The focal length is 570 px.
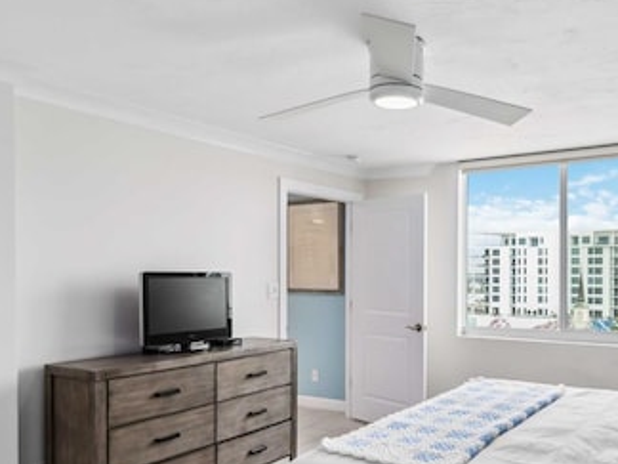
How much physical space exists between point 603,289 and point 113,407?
11.7 ft

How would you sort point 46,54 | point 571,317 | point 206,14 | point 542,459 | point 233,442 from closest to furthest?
point 542,459, point 206,14, point 46,54, point 233,442, point 571,317

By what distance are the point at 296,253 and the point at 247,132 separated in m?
2.09

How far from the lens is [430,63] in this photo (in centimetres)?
269

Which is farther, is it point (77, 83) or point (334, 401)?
point (334, 401)

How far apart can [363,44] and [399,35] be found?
297 millimetres

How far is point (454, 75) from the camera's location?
2805 mm

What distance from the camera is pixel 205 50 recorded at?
278 centimetres

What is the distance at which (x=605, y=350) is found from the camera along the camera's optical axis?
4032 millimetres

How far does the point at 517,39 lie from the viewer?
2.35m

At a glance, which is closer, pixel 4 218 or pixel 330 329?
pixel 4 218

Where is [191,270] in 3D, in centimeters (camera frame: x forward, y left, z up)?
(413, 77, -28)

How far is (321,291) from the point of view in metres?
5.94

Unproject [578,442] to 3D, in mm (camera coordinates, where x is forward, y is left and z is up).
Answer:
(2088, -1088, -851)

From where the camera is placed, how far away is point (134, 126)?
12.7 ft

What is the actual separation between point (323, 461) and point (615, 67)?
7.33ft

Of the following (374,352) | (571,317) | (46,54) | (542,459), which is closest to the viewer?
(542,459)

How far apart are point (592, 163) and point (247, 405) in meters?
3.23

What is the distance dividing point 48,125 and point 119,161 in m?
0.43

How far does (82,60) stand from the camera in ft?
9.89

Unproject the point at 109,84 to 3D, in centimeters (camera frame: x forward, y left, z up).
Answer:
(338, 101, 76)

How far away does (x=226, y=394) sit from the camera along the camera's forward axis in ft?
11.7

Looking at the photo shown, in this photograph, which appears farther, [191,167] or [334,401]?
[334,401]
